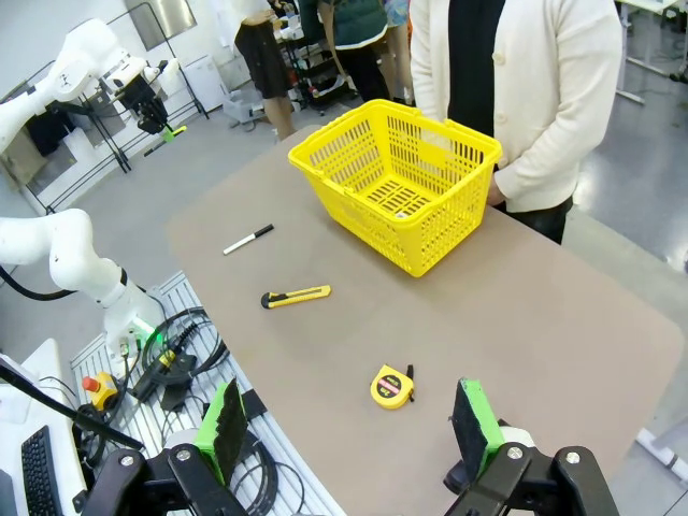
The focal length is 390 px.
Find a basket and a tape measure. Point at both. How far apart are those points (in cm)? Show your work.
Basket: at (452, 214), depth ≈ 62.7 cm
Tape measure: at (390, 386), depth ≈ 57.5 cm
Offset across the image ≈ 29.0 cm
Depth offset = 62.7 - 57.5 = 5.2 cm
Distance = sqrt(offset across the image^2 + depth offset^2) = sqrt(29.0^2 + 5.2^2) = 29.5 cm
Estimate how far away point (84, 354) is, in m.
1.028
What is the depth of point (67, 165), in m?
3.374
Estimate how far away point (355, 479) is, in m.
0.515
